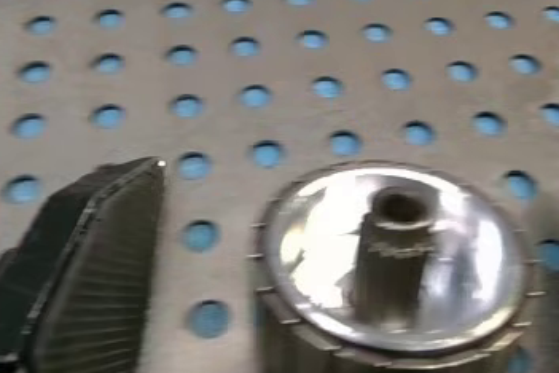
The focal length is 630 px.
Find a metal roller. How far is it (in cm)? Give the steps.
Pixel: (394, 274)
Endpoints: (259, 326), (525, 305)
Size in pixels = sqrt((525 - 259)^2 + (326 - 305)^2) = 267 px
True size ≈ 3.0 cm
Distance from the camera = focal length * true size / size in pixels = 630 * 3.0 / 267 = 7.1 cm
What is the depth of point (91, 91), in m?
0.127
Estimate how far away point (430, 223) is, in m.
0.068
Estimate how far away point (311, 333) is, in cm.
6.6
